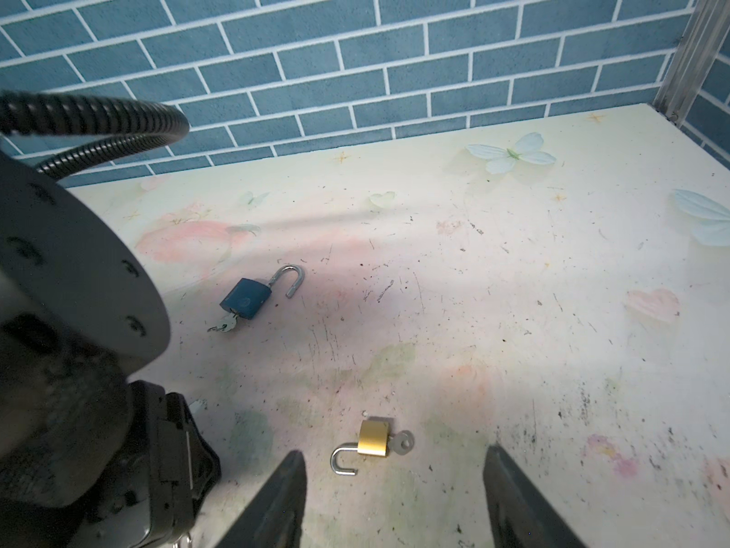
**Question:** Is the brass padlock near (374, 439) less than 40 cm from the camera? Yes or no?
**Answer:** yes

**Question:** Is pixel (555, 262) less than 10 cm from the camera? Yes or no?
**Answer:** no

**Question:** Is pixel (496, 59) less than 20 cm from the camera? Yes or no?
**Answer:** no

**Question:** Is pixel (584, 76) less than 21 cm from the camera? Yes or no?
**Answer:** no

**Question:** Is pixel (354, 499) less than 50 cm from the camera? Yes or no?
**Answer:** yes

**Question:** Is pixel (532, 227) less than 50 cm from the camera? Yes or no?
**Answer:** yes

